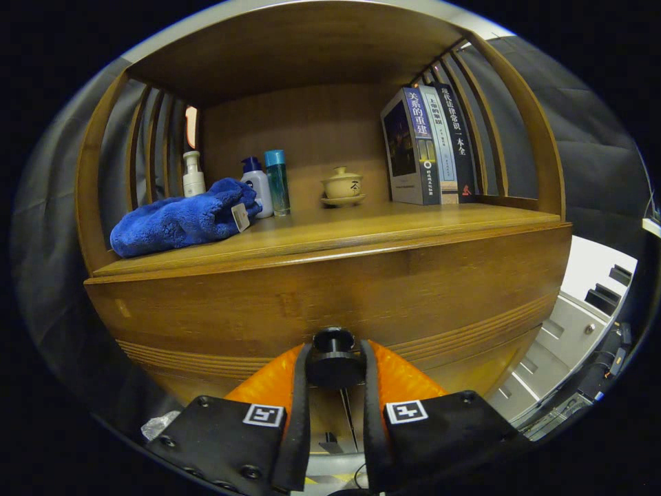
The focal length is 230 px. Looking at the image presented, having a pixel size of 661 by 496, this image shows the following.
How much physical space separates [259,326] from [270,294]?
0.109 ft

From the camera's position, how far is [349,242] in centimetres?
15.4

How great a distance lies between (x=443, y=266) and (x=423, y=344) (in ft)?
0.265

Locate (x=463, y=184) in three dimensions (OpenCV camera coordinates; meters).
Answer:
(0.226, -0.128, 0.326)

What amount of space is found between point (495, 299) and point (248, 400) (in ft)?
0.693

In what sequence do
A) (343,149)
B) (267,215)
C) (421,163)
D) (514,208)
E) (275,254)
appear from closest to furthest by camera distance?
(275,254) < (514,208) < (421,163) < (267,215) < (343,149)

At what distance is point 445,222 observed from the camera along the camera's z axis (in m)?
0.175

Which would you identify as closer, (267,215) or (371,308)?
(371,308)

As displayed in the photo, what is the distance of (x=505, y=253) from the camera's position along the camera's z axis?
0.510 ft

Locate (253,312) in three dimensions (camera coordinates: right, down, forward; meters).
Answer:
(-0.057, 0.054, 0.153)

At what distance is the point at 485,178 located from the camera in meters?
0.299

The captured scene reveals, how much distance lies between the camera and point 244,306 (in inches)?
5.99

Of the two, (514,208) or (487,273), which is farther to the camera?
(514,208)

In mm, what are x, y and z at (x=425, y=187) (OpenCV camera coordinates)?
(153, -113, 331)

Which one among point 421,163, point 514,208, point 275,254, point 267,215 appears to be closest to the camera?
point 275,254

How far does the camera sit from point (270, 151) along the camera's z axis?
398mm

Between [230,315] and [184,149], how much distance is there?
1.486 feet

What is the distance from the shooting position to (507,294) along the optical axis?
0.163 m

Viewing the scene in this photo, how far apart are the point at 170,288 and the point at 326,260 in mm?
132

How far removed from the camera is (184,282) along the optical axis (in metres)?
0.148

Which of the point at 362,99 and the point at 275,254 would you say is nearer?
the point at 275,254

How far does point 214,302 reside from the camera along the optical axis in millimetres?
151

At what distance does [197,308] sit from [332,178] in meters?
0.356
